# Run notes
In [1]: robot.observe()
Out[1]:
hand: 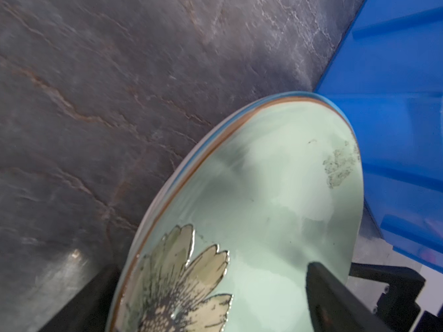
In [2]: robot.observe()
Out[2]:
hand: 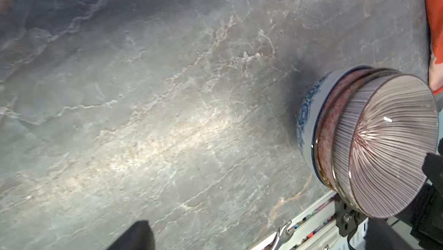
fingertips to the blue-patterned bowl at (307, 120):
14 centimetres.
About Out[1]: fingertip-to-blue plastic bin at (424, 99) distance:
15 centimetres.
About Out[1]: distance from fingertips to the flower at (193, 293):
3 centimetres.
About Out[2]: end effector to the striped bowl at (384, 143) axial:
14 centimetres.
